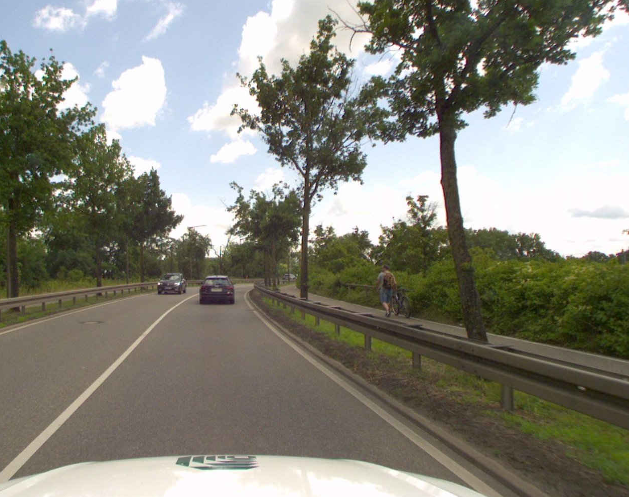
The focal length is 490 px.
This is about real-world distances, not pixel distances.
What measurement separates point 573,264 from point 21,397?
11.4 meters

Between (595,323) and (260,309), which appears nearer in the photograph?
(595,323)

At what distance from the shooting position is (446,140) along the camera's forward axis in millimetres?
7120

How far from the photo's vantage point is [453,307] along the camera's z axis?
14.0 m

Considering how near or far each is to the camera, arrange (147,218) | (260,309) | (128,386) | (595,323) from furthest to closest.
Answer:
1. (147,218)
2. (260,309)
3. (595,323)
4. (128,386)

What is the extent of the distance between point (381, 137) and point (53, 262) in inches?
2277

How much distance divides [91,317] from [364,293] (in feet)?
38.1

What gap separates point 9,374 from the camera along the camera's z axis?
6694 millimetres

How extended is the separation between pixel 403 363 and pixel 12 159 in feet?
45.7

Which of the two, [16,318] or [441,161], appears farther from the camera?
[16,318]

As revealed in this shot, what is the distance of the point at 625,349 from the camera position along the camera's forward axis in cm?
882

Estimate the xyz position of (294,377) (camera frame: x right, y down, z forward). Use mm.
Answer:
(-356, 1896, 7281)

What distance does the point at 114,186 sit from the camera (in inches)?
1139

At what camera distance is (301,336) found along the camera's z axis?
11383 mm

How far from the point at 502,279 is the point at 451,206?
6.37m

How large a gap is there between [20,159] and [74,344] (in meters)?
8.14

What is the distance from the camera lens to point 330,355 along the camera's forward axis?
871 centimetres

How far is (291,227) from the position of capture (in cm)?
3039

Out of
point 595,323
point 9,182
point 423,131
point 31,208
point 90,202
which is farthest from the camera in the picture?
point 90,202

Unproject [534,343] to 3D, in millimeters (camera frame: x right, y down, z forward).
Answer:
(4006, 1815, 10373)

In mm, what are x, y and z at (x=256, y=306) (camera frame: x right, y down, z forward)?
(-2843, 2679, 22690)

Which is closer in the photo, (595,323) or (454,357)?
(454,357)

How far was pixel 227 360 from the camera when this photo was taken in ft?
28.1
